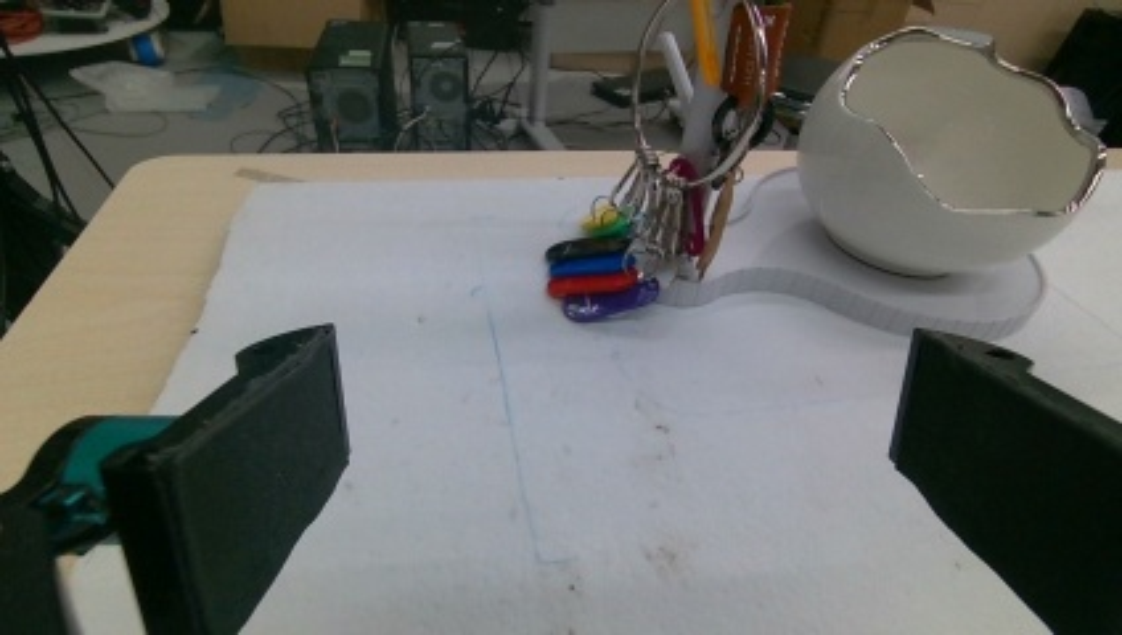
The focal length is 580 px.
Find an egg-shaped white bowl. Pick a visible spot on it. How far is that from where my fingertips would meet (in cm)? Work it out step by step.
Where the fingertips would meet: pixel (610, 355), depth ~ 11.4 cm
Egg-shaped white bowl: pixel (951, 165), depth ~ 33.8 cm
Forward = object depth - fingertip depth = 33.8 - 11.4 = 22.4 cm
Right of the fingertips ~ 22.2 cm
Down from the fingertips ~ -9.8 cm
Total distance = sqrt(forward**2 + right**2 + down**2) = sqrt(22.4**2 + 22.2**2 + (-9.8)**2) = 33.0 cm
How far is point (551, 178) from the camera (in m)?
0.426
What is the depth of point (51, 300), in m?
0.288
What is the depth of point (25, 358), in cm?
25.8
